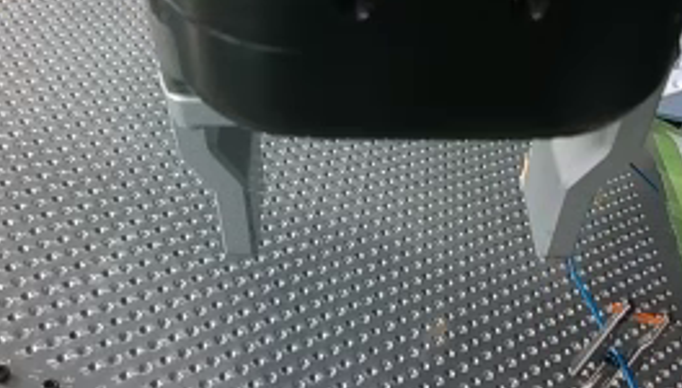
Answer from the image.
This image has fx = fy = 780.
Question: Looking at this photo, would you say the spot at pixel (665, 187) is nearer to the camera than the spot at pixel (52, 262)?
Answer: no

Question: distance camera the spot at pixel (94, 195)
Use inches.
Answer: 24.4in

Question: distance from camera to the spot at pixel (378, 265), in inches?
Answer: 25.8in

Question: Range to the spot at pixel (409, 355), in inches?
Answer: 23.0in

